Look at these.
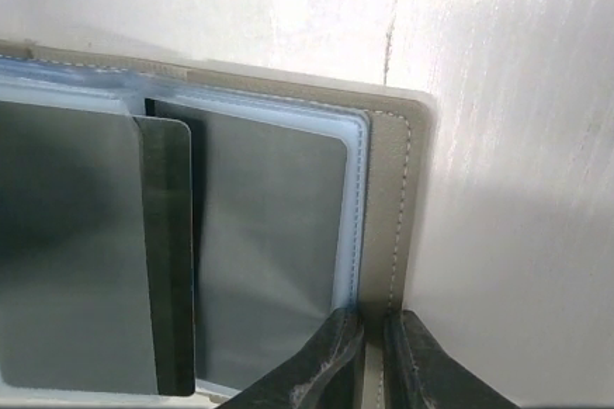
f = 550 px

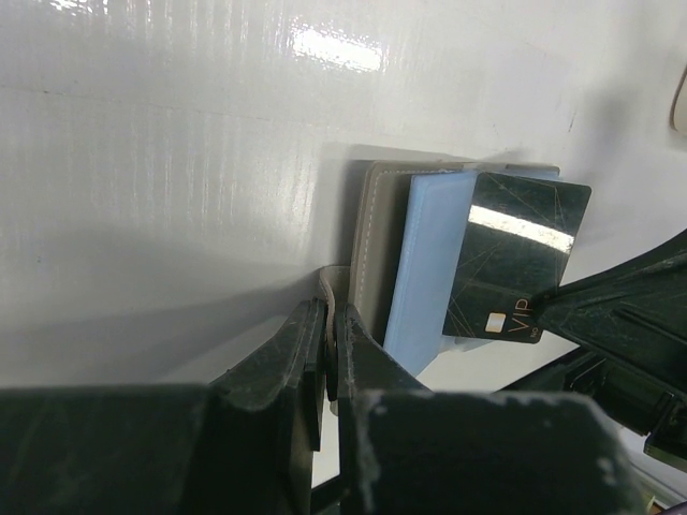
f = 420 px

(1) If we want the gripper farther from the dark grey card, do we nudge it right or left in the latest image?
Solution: Left
